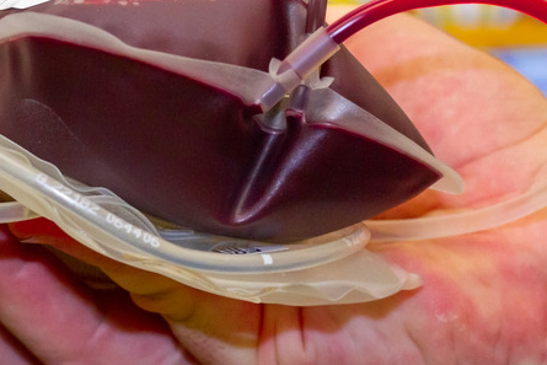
- the depth at the tube connector at 298,66 (millimeters)?
- 200 mm
- How far off is the tube connector at 298,66 from the point at 62,344 (millimeters)?
- 119 mm
- What's the camera's distance to the point at 205,41 (millimeters)?
- 205 mm
- Which is more close to camera, the point at 62,344 or the point at 175,30?
- the point at 175,30
- How far is the point at 74,26 from me, looking through this camera (millimeters)?
- 204 mm
